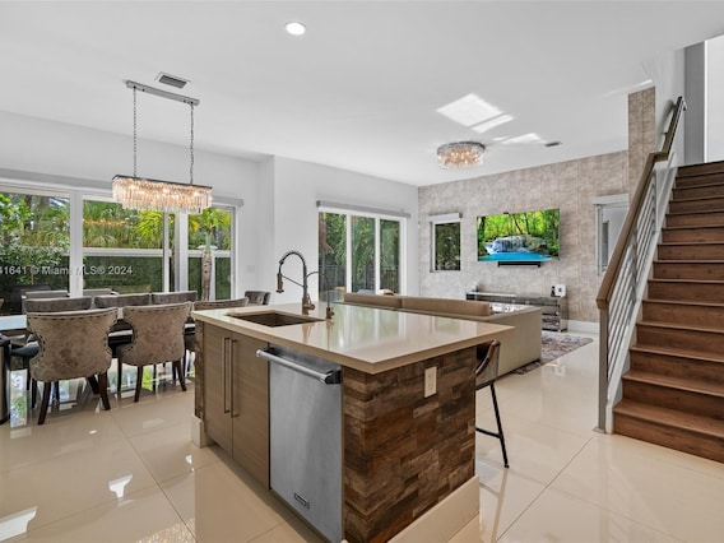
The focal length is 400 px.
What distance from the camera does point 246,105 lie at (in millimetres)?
4493

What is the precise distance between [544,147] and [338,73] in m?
3.77

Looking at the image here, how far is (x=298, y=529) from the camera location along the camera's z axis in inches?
72.6

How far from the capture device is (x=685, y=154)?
5815 millimetres

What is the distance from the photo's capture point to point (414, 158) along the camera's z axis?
6.69m

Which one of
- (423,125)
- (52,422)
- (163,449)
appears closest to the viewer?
(163,449)

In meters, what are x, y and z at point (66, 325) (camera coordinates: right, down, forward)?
(-2.25, 0.41, 3.11)

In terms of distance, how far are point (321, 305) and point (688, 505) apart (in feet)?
7.93

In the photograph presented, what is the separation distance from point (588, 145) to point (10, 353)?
7.29 meters

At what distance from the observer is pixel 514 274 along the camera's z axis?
25.1 ft

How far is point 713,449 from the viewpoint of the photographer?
233cm

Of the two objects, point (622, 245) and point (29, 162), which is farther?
point (29, 162)

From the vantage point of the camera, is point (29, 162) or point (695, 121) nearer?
point (29, 162)

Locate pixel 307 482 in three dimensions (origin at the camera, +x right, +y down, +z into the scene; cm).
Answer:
(-23, 92, 173)

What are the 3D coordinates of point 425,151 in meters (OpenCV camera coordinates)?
(1.01, -1.91, 6.22)

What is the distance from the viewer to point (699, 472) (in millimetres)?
2213

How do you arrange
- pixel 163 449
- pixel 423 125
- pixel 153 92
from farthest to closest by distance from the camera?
1. pixel 423 125
2. pixel 153 92
3. pixel 163 449

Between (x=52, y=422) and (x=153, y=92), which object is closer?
(x=52, y=422)

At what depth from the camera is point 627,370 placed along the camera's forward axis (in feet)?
9.85

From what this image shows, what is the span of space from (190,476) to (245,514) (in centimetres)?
56

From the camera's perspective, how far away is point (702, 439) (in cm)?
237

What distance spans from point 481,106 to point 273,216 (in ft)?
11.8

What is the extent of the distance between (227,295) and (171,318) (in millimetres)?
3024
